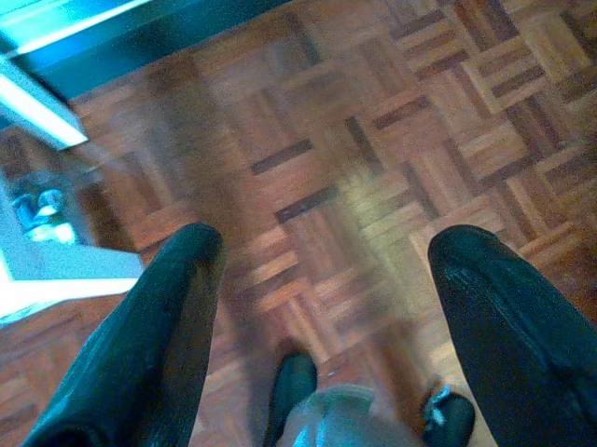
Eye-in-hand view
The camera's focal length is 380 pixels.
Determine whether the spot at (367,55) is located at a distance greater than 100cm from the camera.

No

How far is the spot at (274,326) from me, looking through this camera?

Approximately 64.3cm

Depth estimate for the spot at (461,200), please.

Approximately 68.4cm

